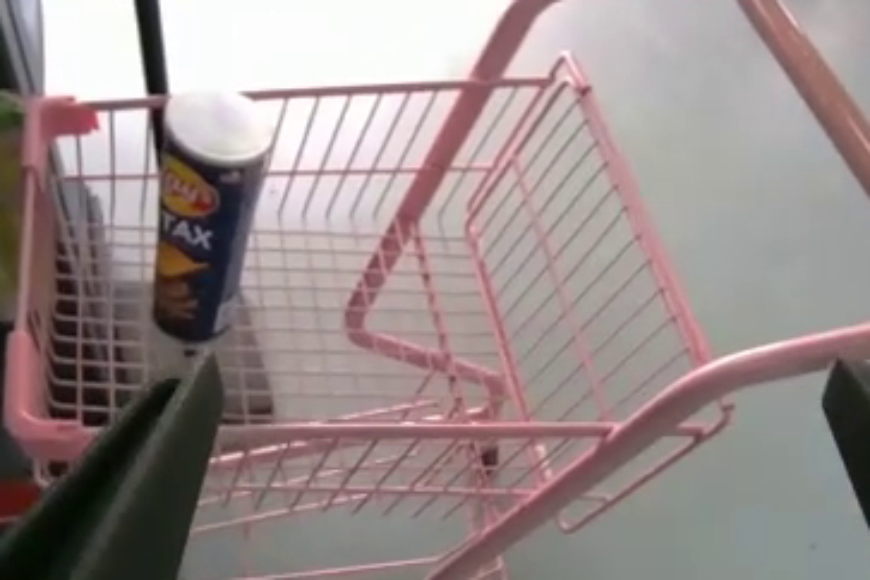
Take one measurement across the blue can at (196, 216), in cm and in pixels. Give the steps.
Physical size ≈ 6.6 cm
Edges: (158, 214), (251, 219)
Size in pixels = √((251 − 158)² + (219 − 214)²) = 93 px
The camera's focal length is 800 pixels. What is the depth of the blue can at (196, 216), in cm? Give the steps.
Distance from the camera = focal length × physical size ÷ size in pixels = 800 × 6.6 ÷ 93 = 56.8 cm
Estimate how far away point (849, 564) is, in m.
1.46
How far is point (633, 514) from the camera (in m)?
1.40
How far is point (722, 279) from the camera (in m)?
1.86
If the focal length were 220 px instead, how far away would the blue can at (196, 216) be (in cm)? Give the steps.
Distance from the camera = focal length × physical size ÷ size in pixels = 220 × 6.6 ÷ 93 = 15.6 cm
